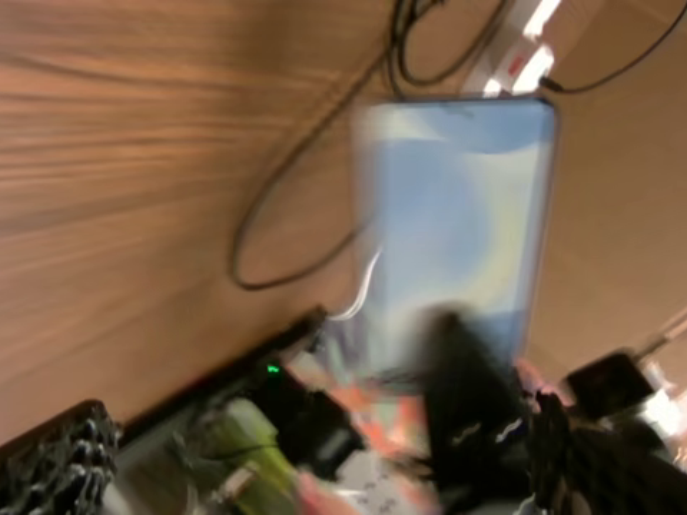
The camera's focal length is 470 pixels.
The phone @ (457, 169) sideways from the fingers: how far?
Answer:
Right 5.9 centimeters
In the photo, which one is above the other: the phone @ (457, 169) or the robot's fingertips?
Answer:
The phone @ (457, 169)
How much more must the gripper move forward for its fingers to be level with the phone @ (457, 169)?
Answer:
13.3 centimeters
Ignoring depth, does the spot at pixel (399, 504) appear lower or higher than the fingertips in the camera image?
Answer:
Lower
